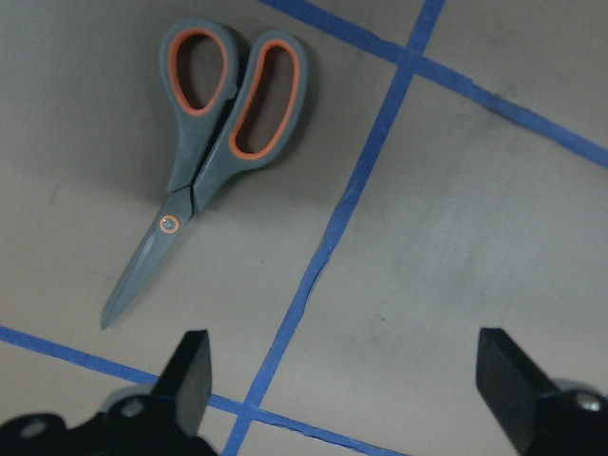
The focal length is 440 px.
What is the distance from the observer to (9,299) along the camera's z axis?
261mm

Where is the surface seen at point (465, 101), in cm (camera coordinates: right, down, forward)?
(9.0, -7.2, 25.1)

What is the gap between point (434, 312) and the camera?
0.919ft

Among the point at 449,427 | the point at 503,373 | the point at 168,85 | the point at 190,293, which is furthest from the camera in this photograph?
the point at 449,427

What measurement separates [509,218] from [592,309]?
8.9cm

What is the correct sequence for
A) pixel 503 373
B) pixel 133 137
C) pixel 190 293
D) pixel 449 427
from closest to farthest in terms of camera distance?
pixel 503 373, pixel 133 137, pixel 190 293, pixel 449 427

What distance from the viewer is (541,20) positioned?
0.24 meters

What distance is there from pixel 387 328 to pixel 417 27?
0.586 feet

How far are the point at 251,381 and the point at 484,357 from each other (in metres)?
0.18

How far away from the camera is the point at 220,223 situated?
25.7 centimetres

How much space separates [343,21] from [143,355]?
0.23 m

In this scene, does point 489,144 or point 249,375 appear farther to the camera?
point 249,375

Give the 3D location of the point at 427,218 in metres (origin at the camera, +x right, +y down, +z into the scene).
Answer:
(0.072, -0.005, 0.267)

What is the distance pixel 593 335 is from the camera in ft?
0.96

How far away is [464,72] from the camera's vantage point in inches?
9.73

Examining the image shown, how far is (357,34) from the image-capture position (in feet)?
0.77

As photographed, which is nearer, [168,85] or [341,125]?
[168,85]

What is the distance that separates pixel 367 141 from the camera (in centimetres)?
25.2

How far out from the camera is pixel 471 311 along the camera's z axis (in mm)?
281

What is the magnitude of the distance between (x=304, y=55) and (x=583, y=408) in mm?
193

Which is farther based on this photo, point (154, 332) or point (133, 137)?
point (154, 332)

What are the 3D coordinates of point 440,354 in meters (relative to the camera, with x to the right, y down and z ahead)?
(0.086, 0.084, 0.287)
